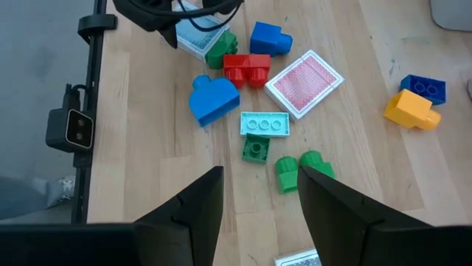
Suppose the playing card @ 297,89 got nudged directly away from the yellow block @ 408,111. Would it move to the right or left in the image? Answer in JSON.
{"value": "left"}
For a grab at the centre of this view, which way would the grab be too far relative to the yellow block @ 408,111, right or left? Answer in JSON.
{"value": "left"}
